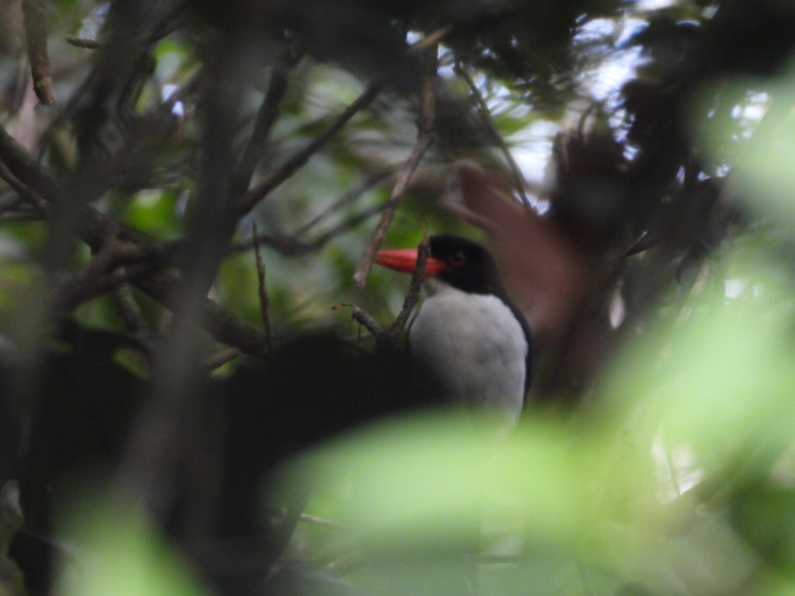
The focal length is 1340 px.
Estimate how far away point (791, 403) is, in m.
0.51
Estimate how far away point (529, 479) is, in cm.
49.9
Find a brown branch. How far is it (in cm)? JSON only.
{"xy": [408, 167], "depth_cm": 75.4}
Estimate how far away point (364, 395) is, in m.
0.57
